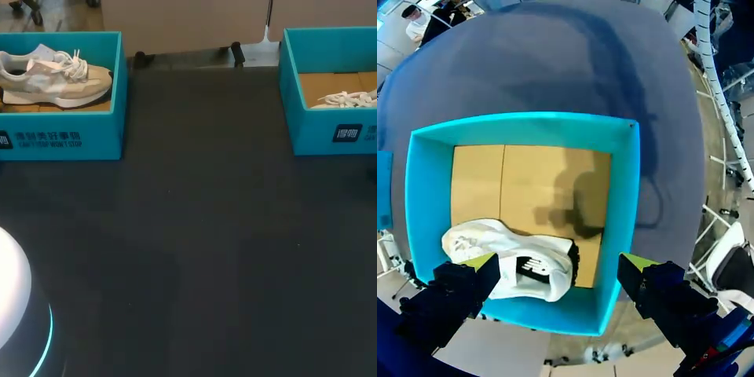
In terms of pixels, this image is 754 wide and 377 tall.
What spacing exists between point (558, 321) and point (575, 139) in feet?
0.939

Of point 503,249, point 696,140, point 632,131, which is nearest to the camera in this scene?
point 632,131

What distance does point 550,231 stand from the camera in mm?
312

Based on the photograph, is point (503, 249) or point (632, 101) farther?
point (632, 101)

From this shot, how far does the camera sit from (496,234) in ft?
0.887

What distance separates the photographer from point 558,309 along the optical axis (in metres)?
0.227

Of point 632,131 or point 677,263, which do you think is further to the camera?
point 677,263

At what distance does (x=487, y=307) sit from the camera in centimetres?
20.4

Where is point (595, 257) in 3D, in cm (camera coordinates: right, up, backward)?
(6.1, -13.5, -30.6)

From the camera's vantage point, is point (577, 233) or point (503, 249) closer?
point (503, 249)

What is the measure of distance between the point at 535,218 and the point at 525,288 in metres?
0.135

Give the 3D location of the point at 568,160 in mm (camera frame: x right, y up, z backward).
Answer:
(7, 54, -309)

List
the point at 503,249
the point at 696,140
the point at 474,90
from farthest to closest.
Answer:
the point at 474,90, the point at 696,140, the point at 503,249

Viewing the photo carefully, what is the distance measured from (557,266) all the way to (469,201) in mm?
245

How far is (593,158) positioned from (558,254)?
7.10 inches

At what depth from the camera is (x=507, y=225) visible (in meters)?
0.321

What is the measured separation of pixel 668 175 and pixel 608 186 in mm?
134

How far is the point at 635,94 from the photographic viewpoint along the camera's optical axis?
0.296 m

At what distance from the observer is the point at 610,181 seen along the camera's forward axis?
29.6cm

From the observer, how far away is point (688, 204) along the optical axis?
0.952 feet

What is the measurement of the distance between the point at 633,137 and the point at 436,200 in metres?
0.386

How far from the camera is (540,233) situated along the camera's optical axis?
31.4 centimetres

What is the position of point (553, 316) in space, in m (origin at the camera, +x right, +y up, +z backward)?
(-0.016, -0.203, -0.205)
